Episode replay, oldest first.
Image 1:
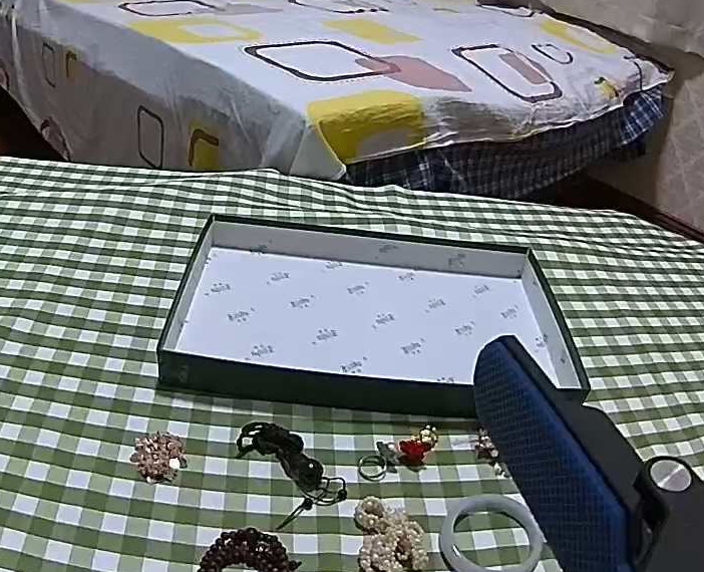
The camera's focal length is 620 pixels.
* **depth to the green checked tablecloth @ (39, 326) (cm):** 47
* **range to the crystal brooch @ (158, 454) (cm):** 39
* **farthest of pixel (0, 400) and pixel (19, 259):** pixel (19, 259)
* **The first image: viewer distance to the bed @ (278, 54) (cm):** 100
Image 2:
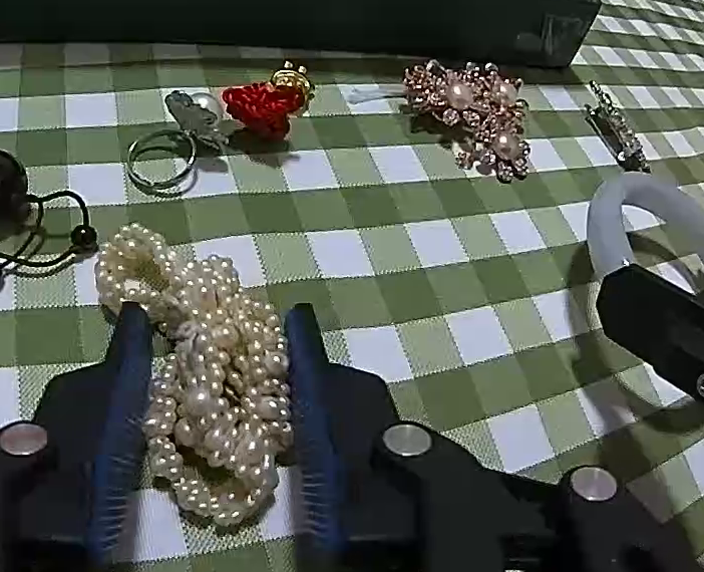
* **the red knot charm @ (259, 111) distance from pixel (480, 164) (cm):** 7
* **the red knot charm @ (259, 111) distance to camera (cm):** 16
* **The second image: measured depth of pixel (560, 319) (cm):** 16
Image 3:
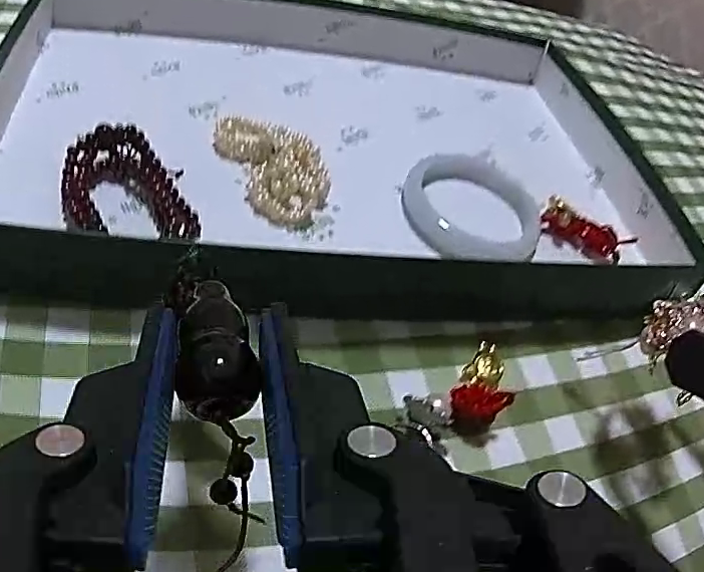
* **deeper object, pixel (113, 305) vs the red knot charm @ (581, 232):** red knot charm @ (581, 232)
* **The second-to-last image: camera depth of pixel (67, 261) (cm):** 13
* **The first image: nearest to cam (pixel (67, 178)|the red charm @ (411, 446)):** red charm @ (411, 446)
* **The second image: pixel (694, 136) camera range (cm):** 25
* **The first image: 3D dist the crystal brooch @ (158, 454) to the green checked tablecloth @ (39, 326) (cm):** 17
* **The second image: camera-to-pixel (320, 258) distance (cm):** 15
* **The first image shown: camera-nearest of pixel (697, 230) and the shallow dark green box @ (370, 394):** shallow dark green box @ (370, 394)
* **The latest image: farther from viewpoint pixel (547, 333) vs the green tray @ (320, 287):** pixel (547, 333)
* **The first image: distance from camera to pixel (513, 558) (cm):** 36
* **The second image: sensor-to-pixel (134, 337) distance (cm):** 11
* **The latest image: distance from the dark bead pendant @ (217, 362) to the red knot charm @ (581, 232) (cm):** 23
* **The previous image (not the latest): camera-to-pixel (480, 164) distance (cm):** 19
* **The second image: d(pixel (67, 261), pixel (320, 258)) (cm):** 6
